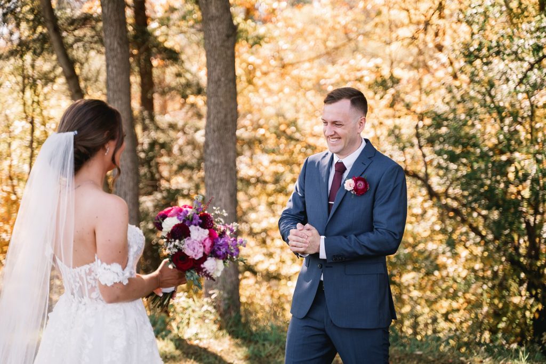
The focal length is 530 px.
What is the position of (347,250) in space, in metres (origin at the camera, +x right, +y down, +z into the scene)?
(0.42, 0.38, 2.93)

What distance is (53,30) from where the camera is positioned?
305 inches

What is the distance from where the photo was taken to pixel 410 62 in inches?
345

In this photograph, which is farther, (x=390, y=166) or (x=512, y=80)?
(x=512, y=80)

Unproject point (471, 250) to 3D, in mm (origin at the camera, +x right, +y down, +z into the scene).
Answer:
(2316, 802, 6145)

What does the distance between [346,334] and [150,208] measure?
7.67m

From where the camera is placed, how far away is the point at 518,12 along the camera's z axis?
18.5ft

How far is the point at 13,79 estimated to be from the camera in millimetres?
8148

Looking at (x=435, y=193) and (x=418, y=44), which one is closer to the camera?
(x=435, y=193)

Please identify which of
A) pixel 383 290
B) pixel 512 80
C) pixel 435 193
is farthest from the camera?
pixel 435 193

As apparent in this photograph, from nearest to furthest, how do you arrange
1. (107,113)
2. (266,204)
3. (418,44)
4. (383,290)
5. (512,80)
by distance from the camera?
(107,113) < (383,290) < (512,80) < (418,44) < (266,204)

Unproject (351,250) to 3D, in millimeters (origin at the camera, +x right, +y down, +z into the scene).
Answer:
(437, 379, 2926)

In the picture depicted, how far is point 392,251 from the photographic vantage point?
3025mm

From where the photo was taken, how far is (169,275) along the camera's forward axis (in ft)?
9.59

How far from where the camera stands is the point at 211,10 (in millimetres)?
5750

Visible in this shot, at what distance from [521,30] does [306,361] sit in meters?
4.28

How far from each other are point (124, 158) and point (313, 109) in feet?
16.2

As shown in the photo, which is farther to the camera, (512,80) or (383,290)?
(512,80)

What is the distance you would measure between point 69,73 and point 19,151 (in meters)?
1.42

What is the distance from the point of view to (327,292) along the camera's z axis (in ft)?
10.0

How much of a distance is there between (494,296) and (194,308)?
3427 millimetres

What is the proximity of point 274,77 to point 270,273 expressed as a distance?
4.32 m

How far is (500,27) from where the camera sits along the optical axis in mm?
5773
